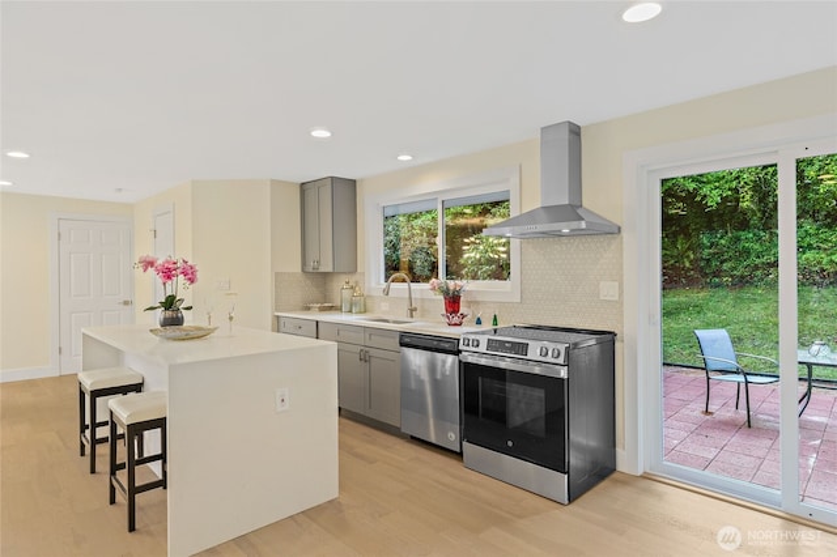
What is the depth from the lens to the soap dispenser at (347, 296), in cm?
516.8
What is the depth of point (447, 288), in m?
4.043
